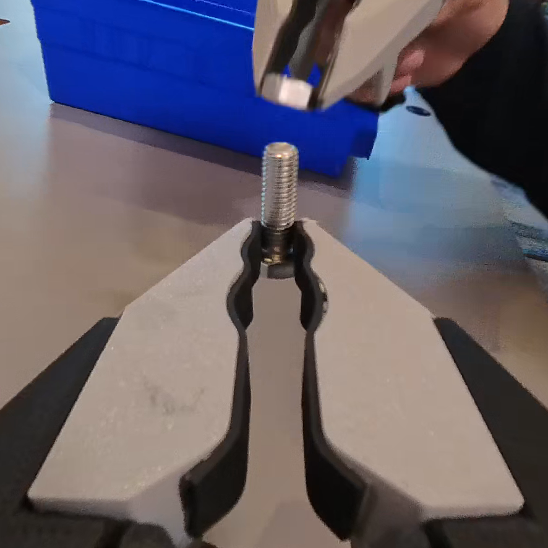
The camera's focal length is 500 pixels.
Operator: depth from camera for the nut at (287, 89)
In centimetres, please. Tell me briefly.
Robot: Measured from the camera, the nut at (287, 89) is 15.6 centimetres away.
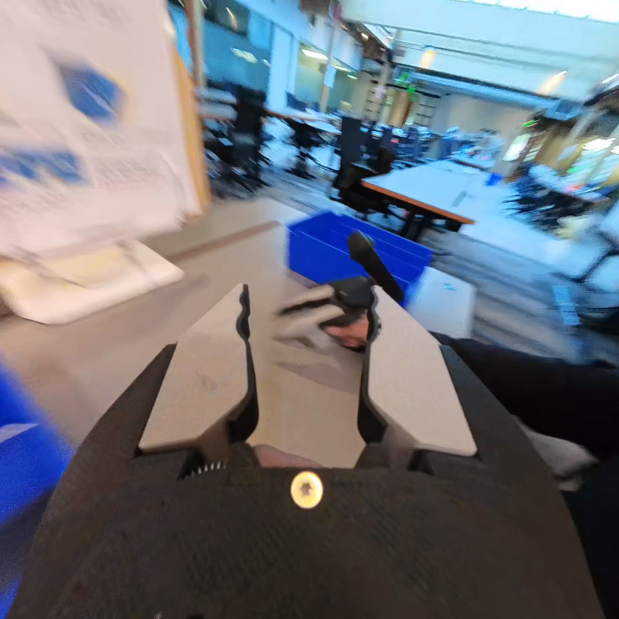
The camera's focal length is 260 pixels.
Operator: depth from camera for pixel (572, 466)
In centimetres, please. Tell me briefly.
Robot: Measured from the camera, pixel (572, 466) is 123.2 centimetres away.
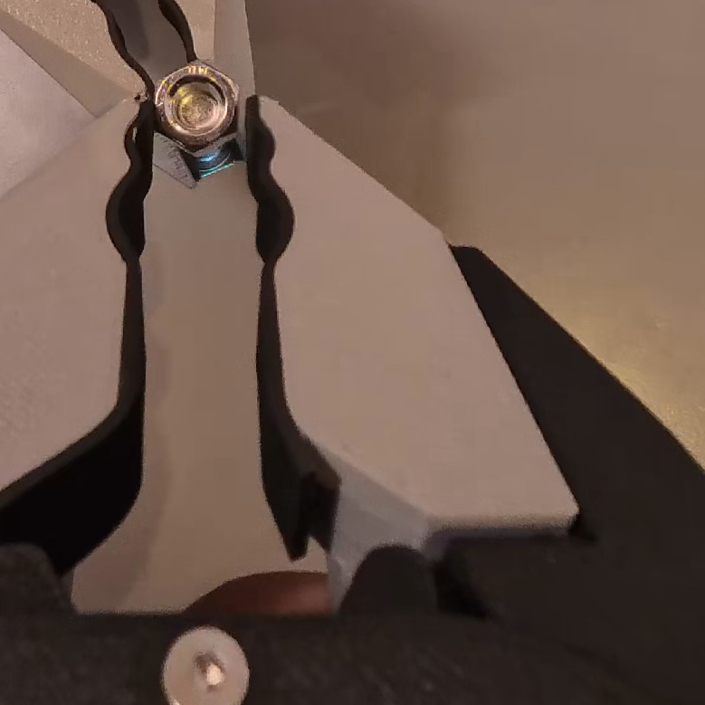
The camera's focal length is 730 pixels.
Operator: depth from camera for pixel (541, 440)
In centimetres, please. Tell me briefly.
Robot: Measured from the camera, pixel (541, 440) is 8.0 centimetres away.
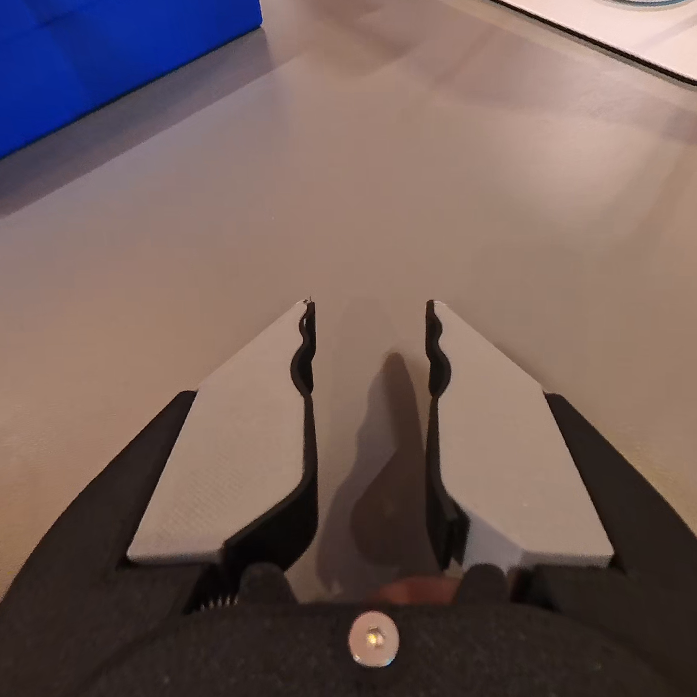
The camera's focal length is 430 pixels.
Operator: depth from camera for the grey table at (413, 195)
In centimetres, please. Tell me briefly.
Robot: Measured from the camera, the grey table at (413, 195) is 22.5 centimetres away.
